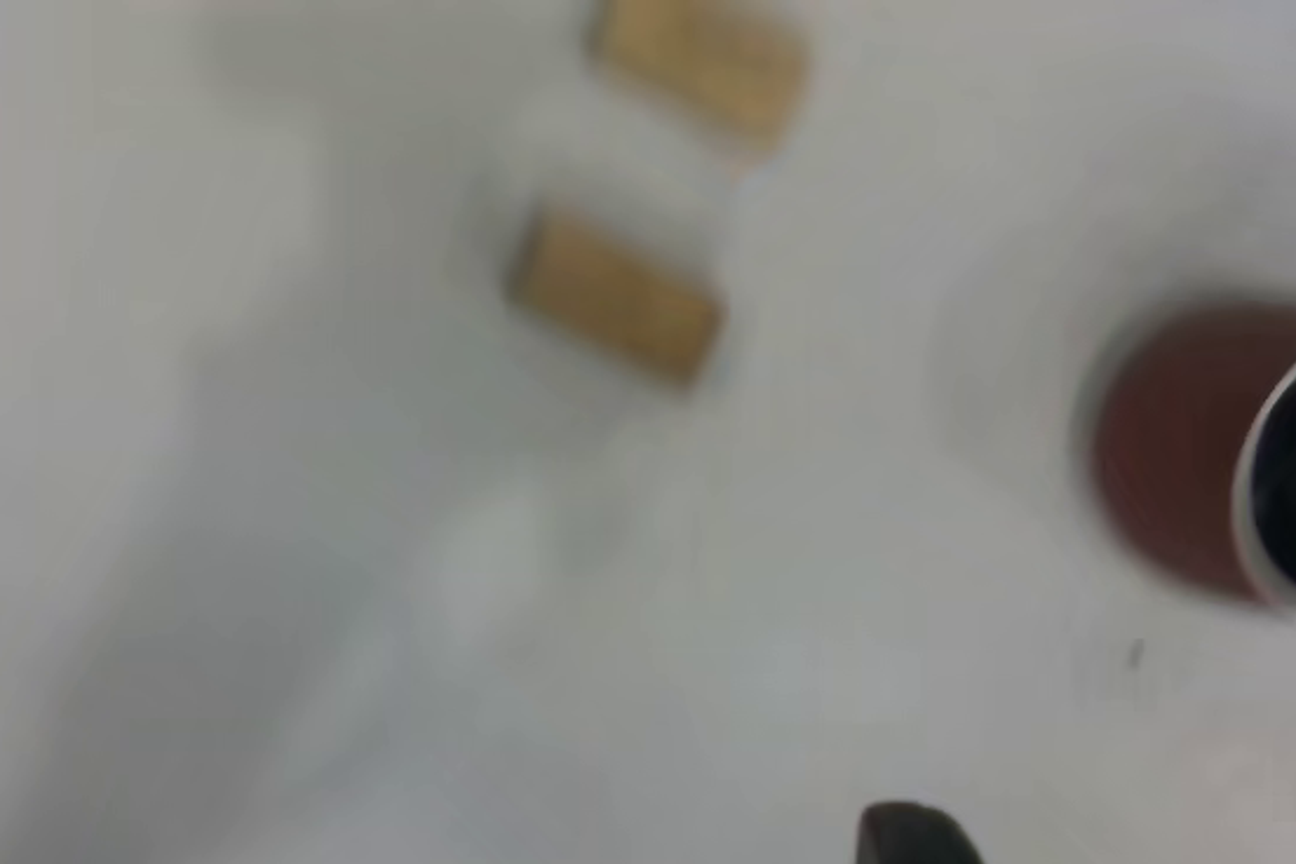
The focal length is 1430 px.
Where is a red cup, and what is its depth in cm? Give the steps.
Position in the image: (1186, 405)
Endpoints: (1208, 588), (1214, 308)
Span in the image = √((1214 - 1208)² + (588 - 308)²) = 280 px
Real span ≈ 10.0 cm
Depth = focal length · real span / span in the image = 1430 · 10.0 / 280 = 51.1 cm
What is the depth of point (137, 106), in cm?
46.2
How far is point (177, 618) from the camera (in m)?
0.489
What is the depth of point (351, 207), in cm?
47.6
